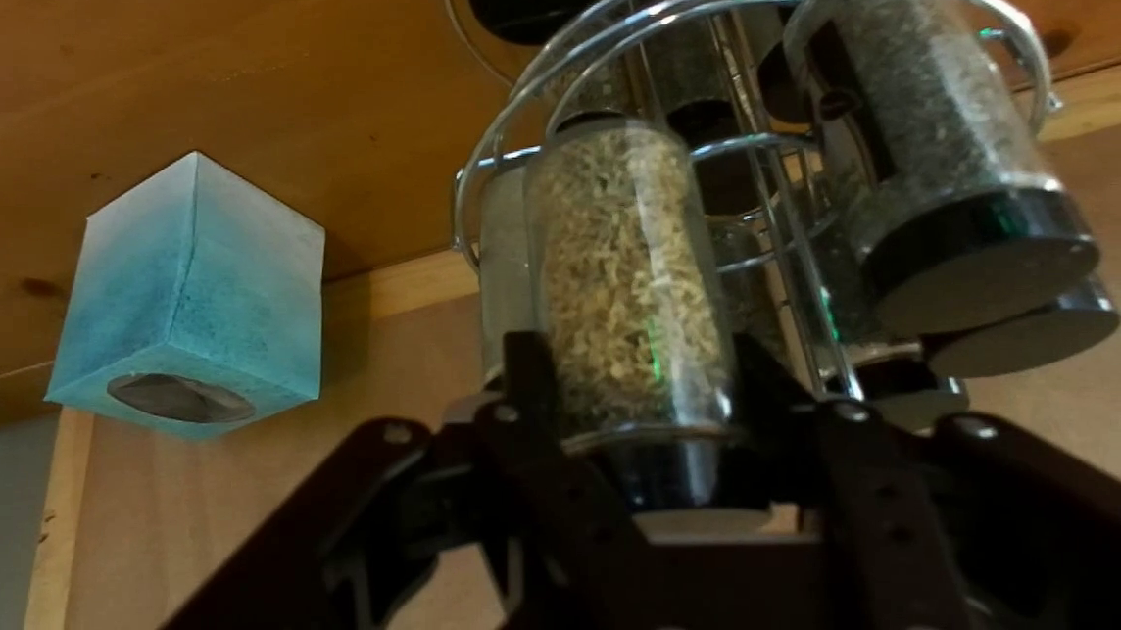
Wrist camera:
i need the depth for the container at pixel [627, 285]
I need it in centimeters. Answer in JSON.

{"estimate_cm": 14.7}

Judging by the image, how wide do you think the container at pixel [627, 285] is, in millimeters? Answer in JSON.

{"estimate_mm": 39}

